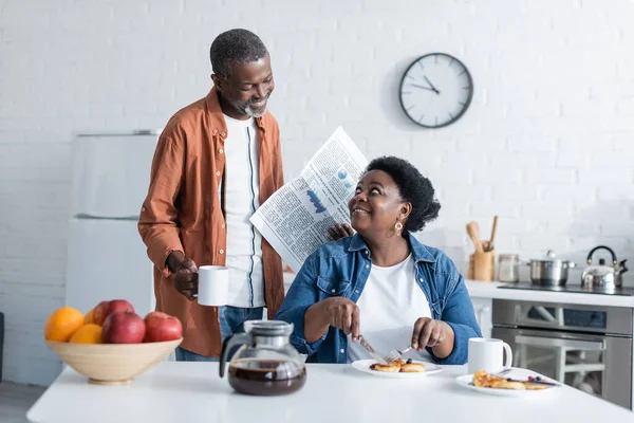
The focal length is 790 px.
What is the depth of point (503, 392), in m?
1.64
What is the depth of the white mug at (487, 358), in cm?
179.6
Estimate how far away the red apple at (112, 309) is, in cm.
160.4
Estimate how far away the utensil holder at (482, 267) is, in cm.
399.2
